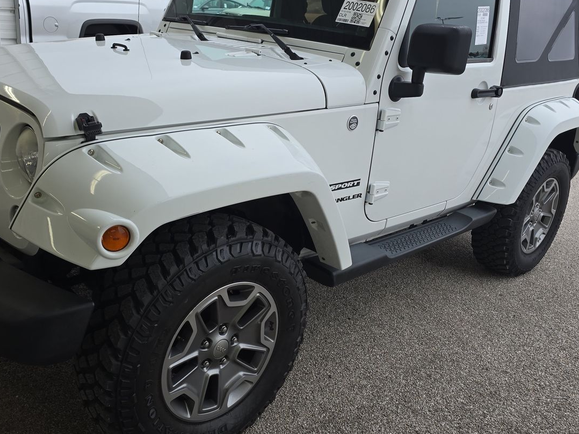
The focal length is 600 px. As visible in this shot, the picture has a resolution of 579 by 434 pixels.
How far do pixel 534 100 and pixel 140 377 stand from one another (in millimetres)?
2892

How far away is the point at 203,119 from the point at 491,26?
1.85 metres

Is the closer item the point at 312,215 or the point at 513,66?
the point at 312,215

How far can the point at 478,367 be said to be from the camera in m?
3.04

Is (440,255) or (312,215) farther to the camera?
(440,255)

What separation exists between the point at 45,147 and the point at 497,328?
264 centimetres

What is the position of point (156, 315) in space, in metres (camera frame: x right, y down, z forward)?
(-0.42, 0.31, 1.87)

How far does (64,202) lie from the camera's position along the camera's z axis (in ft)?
5.58

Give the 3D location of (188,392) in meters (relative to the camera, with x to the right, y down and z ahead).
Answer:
(-0.36, 0.62, 2.12)

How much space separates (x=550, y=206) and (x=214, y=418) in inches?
113

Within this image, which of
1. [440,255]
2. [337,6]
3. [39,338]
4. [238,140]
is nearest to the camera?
[39,338]

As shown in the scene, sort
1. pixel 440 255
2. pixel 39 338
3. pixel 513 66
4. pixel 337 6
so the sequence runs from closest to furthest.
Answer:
pixel 39 338 < pixel 337 6 < pixel 513 66 < pixel 440 255

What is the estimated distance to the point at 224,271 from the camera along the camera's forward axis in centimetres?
201

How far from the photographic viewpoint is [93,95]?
1.90m

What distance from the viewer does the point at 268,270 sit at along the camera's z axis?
2164mm

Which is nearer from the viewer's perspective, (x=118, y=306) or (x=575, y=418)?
(x=118, y=306)

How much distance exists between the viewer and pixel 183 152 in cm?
190

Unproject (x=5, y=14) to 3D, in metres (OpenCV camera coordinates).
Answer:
(-2.79, -1.99, 5.78)

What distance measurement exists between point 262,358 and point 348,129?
99cm

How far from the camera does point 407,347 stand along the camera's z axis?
3.14 m

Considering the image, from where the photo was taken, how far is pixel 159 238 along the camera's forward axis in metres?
1.98

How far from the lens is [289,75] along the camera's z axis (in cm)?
233

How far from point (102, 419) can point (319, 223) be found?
104cm
